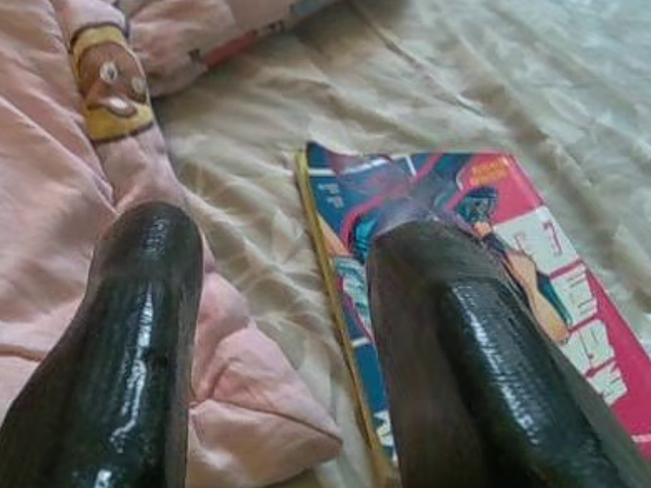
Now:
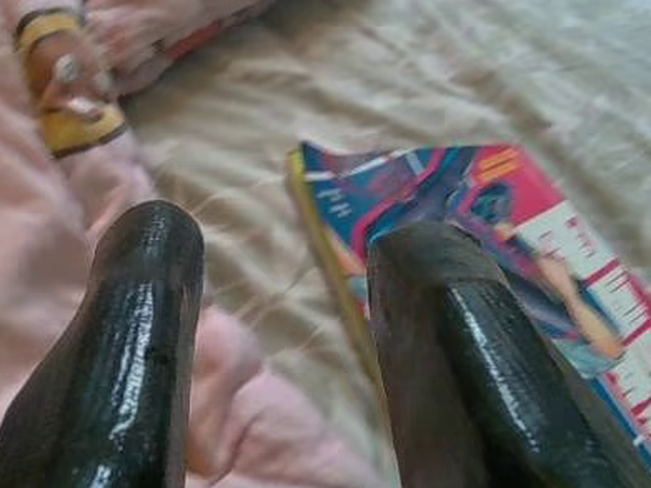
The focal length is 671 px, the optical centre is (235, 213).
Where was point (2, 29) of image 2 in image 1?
[60, 38]
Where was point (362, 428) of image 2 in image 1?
[325, 378]
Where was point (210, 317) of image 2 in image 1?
[210, 281]
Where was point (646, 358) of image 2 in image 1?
[587, 344]
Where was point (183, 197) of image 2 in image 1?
[203, 183]
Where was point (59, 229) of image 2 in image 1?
[91, 200]
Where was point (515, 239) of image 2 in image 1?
[490, 236]
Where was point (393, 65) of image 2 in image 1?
[410, 78]
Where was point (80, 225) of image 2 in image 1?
[109, 199]
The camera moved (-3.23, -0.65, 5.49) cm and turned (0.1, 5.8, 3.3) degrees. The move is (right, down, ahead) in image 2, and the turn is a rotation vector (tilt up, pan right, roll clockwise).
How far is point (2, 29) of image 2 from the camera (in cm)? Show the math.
In image 1: (60, 38)
Lens distortion: small
With the camera's turn undone = (60, 38) rotated by (-0.1, -5.8, -3.3) degrees = (-25, 46)
Shift in x = -25 − 2 = -27 px
Pixels from centre = -25 − 235 = -260 px
Depth = (focal length × move right − pixels from centre × move ahead) ÷ shift = (671 × (-3.23) − (-260) × 5.49) ÷ (-27) = (-2167.33 − (-1427.4)) ÷ (-27) = -739.93 ÷ (-27) = 27.4 cm
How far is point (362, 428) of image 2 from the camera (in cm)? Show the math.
In image 1: (325, 378)
Lens distortion: small
With the camera's turn undone = (325, 378) rotated by (-0.1, -5.8, -3.3) degrees = (266, 374)
Shift in x = 266 − 362 = -96 px
Pixels from centre = 266 − 235 = 31 px
Depth = (focal length × move right − pixels from centre × move ahead) ÷ shift = (671 × (-3.23) − 31 × 5.49) ÷ (-96) = (-2167.33 − 170.19) ÷ (-96) = -2337.52 ÷ (-96) = 24.3 cm
